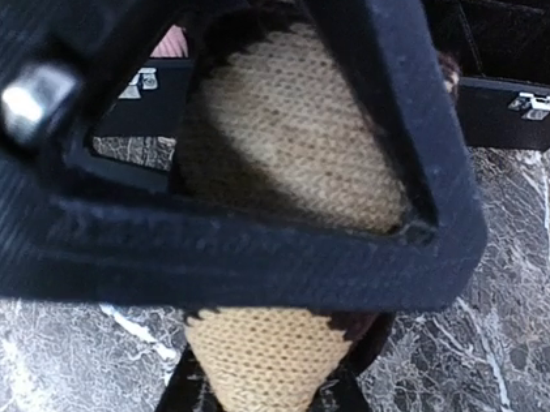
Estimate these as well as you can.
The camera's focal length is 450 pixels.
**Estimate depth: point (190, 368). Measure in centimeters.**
~6.8 centimeters

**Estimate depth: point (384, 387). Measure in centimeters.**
~23.7 centimeters

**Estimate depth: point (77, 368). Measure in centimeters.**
~22.1 centimeters

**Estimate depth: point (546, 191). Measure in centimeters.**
~28.6 centimeters

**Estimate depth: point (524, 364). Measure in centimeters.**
~24.8 centimeters

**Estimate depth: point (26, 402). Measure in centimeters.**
~21.1 centimeters

